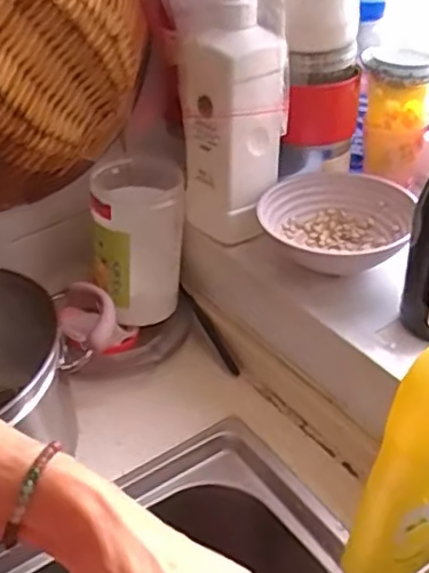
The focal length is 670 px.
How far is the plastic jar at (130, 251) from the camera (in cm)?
75.5
